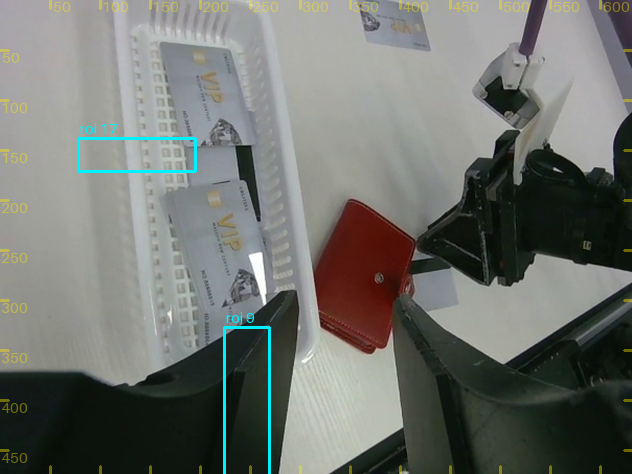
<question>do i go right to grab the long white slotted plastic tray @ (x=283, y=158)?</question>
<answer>Nope</answer>
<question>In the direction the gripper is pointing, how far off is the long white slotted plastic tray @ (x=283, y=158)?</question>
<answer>0.154 meters</answer>
